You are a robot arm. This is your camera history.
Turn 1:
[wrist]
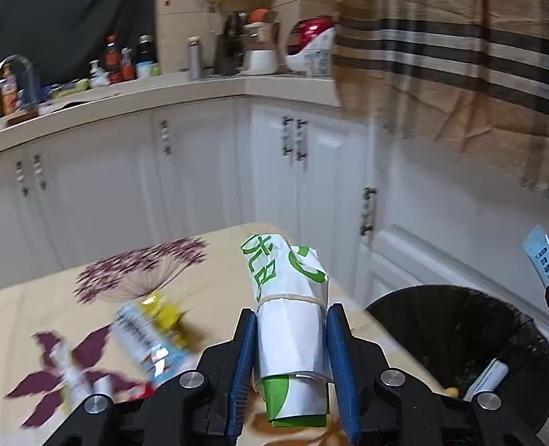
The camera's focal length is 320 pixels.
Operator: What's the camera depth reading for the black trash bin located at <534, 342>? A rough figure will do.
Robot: 291 millimetres
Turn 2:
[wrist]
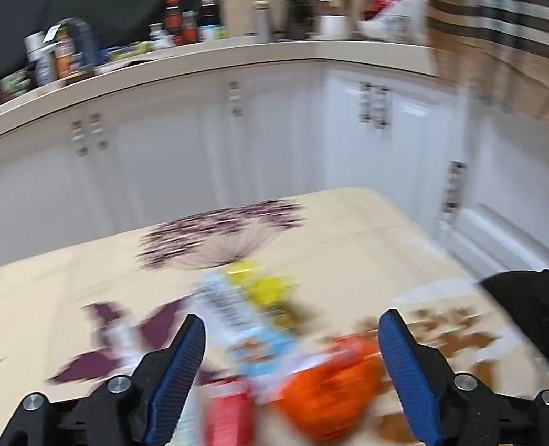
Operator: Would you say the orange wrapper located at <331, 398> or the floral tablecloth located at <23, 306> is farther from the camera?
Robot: the floral tablecloth
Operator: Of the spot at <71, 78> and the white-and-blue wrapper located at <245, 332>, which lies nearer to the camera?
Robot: the white-and-blue wrapper located at <245, 332>
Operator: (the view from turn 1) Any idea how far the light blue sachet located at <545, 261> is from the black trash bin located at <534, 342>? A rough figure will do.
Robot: 226 millimetres
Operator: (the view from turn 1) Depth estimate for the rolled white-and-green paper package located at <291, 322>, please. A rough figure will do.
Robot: 109 millimetres
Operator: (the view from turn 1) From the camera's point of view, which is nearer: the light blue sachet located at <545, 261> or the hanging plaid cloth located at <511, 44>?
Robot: the light blue sachet
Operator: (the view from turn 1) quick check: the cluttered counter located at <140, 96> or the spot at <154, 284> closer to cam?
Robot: the spot at <154, 284>
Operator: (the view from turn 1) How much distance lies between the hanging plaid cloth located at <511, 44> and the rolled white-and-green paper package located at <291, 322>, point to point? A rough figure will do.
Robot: 445 millimetres
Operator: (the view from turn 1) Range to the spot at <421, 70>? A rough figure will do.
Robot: 435 millimetres
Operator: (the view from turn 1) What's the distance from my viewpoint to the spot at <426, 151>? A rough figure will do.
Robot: 536 millimetres
